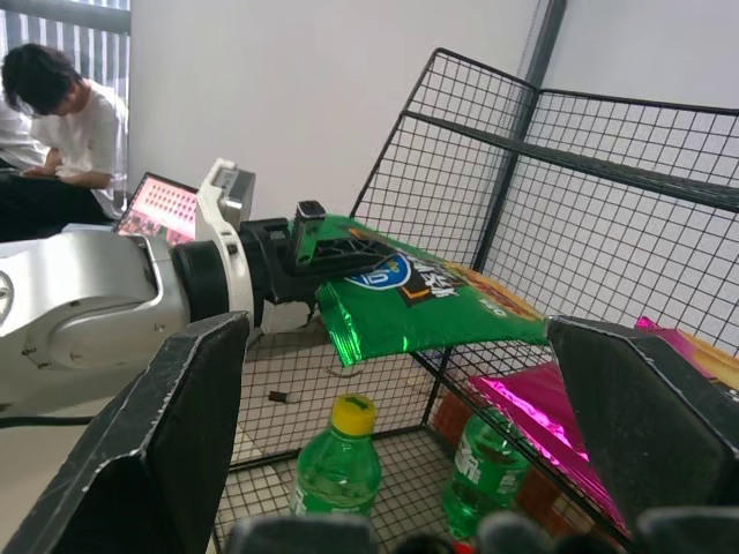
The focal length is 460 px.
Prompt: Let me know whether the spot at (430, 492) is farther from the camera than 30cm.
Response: Yes

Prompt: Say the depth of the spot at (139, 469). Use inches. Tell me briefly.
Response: Seen from the camera, the spot at (139, 469) lies at a depth of 2.3in.

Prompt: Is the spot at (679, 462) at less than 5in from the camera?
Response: Yes

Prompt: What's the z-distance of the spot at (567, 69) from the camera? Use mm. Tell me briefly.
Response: The depth of the spot at (567, 69) is 676mm.

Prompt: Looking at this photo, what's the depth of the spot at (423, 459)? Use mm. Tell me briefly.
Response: The camera sees the spot at (423, 459) at a depth of 493mm.

